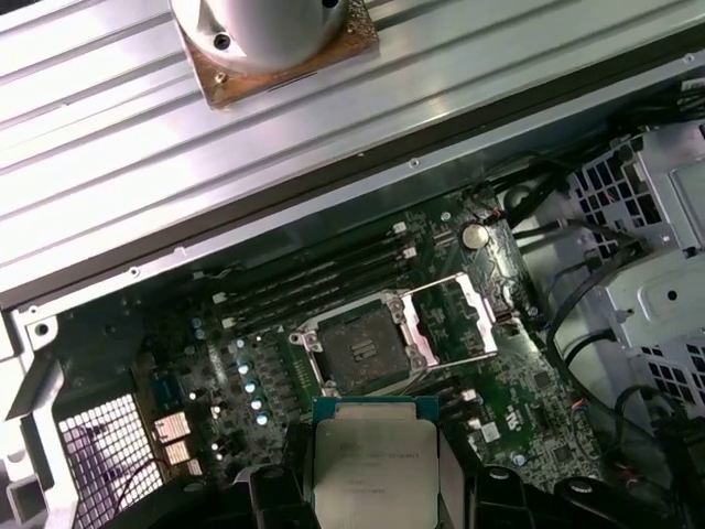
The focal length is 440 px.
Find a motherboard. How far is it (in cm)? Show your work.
Position in the image: (416, 302)
Opposite edges: (162, 445), (539, 329)
Apparent size = √((539 - 162)² + (445 - 329)²) = 394 px
True size ≈ 29.6 cm
Depth = focal length × true size / apparent size = 440 × 29.6 / 394 = 33.1 cm
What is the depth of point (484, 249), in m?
0.346
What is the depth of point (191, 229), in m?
0.198
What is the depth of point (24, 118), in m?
0.383
